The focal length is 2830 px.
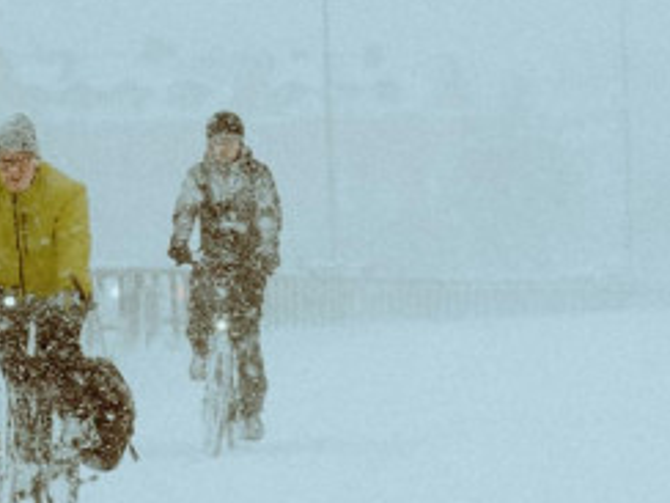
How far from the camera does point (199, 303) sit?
15815mm

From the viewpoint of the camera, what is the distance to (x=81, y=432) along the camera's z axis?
11.0 metres

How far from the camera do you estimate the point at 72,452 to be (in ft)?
36.0

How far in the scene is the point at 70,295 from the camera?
34.8 feet

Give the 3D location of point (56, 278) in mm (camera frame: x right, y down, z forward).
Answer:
(-1042, 102, 10617)

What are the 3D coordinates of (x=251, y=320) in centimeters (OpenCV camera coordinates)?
(-47, 39, 1594)

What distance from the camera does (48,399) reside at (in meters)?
10.8

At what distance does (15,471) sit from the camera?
10.5 m

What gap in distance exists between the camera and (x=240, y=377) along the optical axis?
1601 centimetres

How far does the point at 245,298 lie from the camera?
15.9 meters

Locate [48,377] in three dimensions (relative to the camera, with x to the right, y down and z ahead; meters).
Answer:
(-1.09, 0.48, 10.83)

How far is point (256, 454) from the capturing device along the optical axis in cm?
1536
